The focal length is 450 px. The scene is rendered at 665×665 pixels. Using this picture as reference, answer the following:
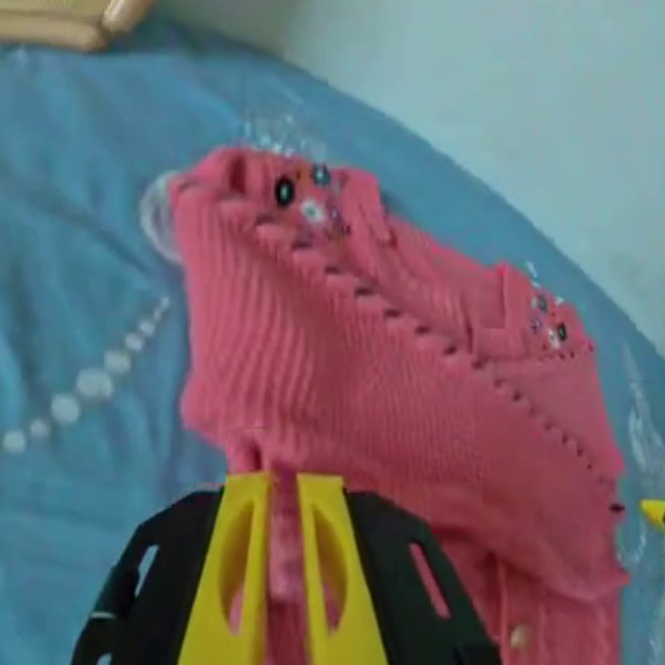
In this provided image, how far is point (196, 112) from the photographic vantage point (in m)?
0.47

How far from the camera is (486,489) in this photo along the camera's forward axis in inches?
15.39

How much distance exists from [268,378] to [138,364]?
0.09 meters

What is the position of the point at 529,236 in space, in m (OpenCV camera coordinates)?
(0.376, -0.204, 0.858)

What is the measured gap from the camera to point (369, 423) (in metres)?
0.35

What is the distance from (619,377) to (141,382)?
0.93m

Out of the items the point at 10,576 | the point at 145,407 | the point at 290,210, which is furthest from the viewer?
the point at 290,210

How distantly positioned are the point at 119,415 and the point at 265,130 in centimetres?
38.6

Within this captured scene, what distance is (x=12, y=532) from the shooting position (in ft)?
0.63

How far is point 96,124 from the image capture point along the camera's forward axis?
0.39 m

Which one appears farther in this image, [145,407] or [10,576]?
[145,407]

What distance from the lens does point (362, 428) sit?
1.131ft

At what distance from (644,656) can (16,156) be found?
108.7 centimetres

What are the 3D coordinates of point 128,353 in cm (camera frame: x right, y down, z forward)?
(-13.7, 0.8, 29.1)

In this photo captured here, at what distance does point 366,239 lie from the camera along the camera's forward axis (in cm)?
48.3

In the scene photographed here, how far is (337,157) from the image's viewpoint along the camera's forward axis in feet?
1.88

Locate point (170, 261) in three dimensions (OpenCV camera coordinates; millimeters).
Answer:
(-125, -61, 351)

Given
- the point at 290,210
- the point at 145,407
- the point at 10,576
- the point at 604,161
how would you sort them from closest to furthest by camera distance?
1. the point at 10,576
2. the point at 145,407
3. the point at 290,210
4. the point at 604,161

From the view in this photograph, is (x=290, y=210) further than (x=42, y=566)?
Yes

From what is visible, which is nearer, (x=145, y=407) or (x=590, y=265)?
(x=145, y=407)

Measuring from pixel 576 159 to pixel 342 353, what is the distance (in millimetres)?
707

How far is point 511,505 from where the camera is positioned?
0.40 m

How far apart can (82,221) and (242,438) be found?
0.705 feet
